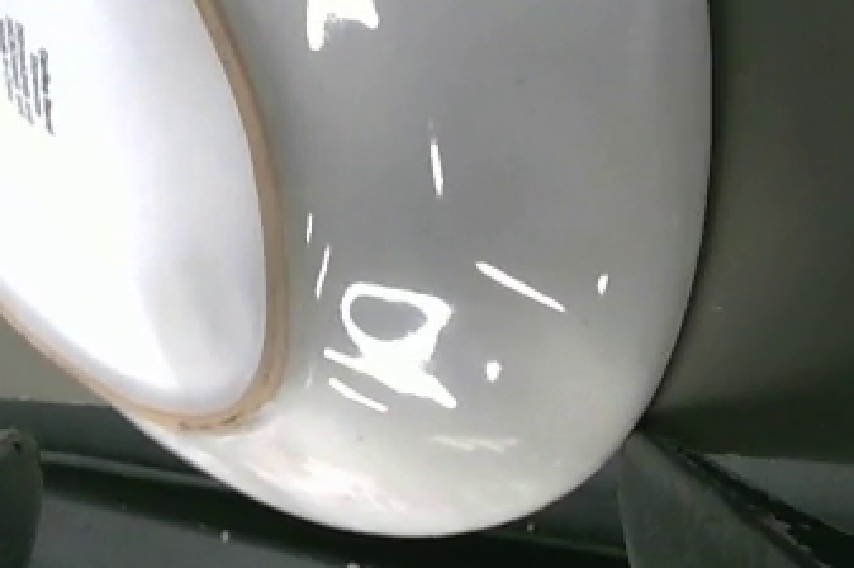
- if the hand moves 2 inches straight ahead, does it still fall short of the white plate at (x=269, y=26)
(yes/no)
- No
